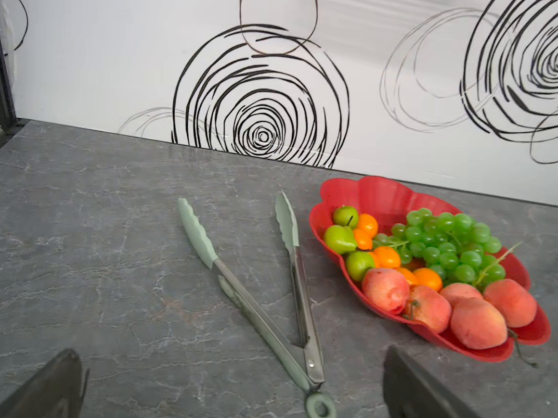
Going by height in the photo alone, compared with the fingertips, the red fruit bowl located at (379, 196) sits higher.
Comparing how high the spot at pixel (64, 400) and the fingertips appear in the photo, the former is lower.
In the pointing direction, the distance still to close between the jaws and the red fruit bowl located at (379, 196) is 34.6 cm.
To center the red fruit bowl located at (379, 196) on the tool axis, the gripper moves 21.7 cm to the right and 14.6 cm down.
